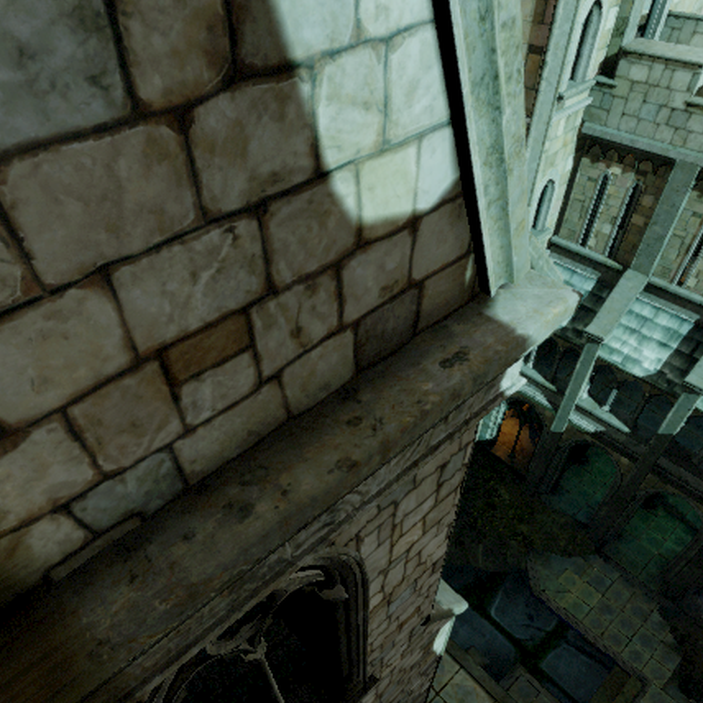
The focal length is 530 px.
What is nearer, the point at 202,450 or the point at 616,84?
the point at 202,450

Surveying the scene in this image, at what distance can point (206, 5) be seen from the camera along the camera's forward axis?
4.34 ft

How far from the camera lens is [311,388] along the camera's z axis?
233 cm

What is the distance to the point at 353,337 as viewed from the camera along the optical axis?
2.37 metres

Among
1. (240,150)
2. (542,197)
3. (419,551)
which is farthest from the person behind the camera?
(542,197)

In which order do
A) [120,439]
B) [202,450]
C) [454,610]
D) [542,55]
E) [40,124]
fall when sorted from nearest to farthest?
[40,124] → [120,439] → [202,450] → [454,610] → [542,55]

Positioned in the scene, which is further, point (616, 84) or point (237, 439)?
point (616, 84)

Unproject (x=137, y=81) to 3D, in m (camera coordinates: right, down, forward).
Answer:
(-0.50, -0.61, 1.28)

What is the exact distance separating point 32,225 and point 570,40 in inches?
615

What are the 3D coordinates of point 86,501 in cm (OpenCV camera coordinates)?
(-92, 52, 173)

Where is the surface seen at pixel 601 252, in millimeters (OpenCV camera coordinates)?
(8136, -3097, 18105)

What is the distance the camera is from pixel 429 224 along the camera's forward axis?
2.36 m

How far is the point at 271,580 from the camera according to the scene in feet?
8.11

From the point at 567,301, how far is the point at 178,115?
232 centimetres

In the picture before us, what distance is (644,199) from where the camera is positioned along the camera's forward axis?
16.5 metres

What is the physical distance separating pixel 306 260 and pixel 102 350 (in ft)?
2.52

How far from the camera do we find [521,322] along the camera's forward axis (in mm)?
2855

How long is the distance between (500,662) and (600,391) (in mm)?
11175

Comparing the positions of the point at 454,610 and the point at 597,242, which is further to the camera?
the point at 597,242

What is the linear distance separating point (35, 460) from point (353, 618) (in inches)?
161

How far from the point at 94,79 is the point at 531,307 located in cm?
234

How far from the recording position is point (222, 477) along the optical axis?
2129mm

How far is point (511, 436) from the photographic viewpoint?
2572 centimetres
